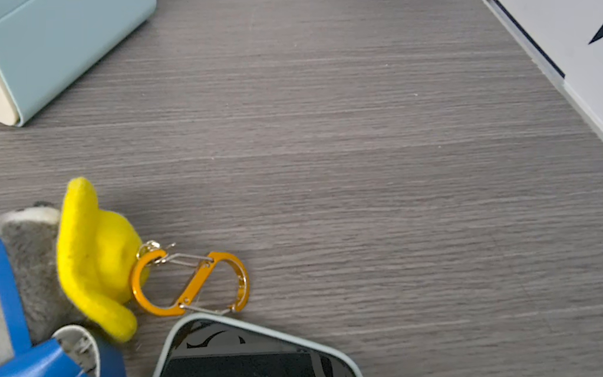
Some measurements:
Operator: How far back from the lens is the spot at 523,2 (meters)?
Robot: Its depth is about 0.412 meters.
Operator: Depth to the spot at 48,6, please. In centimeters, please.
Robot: 19.6 centimeters, roughly.
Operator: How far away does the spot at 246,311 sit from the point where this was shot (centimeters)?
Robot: That's 15.7 centimeters.
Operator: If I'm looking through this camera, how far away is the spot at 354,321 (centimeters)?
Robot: The depth is 16.2 centimeters.
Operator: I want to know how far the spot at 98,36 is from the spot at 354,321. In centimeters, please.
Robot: Somewhere around 21.4 centimeters.
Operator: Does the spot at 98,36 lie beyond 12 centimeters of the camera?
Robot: yes
